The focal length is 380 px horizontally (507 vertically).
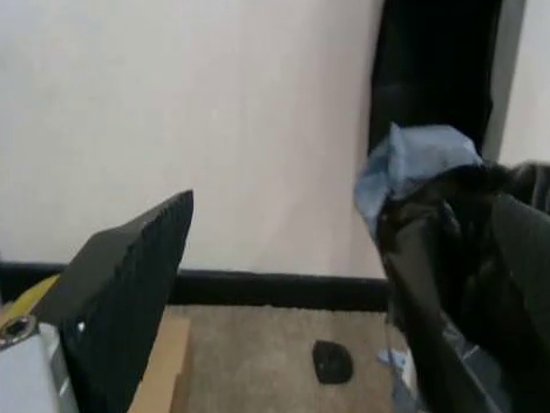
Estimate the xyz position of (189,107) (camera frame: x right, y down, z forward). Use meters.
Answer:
(-0.106, -0.094, 0.492)

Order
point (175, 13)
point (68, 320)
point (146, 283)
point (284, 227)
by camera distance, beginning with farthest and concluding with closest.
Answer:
point (284, 227) → point (175, 13) → point (146, 283) → point (68, 320)

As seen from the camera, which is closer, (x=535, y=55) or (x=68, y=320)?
(x=68, y=320)

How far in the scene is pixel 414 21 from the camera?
0.388 metres

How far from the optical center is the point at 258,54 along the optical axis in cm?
46.7

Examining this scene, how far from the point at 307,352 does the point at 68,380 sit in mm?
528

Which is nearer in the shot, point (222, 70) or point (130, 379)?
point (130, 379)

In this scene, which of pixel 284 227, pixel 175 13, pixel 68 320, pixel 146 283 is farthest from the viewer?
pixel 284 227

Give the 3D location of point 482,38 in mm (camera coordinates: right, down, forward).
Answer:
(222, -135, 383)

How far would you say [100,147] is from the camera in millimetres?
511

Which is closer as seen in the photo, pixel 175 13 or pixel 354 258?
pixel 175 13

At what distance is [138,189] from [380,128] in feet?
1.082

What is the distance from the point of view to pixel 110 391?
0.271 feet

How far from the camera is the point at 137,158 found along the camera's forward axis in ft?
1.704

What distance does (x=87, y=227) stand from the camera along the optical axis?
1.840ft

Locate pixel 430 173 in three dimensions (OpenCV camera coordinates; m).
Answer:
(0.150, -0.024, 0.348)

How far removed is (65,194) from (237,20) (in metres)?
0.295

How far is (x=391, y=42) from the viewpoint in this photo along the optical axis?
0.401m

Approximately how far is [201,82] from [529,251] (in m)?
0.433

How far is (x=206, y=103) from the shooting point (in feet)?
1.609

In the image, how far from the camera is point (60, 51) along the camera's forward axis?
46.2cm

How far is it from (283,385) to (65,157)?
1.213 feet

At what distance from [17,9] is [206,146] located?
232mm
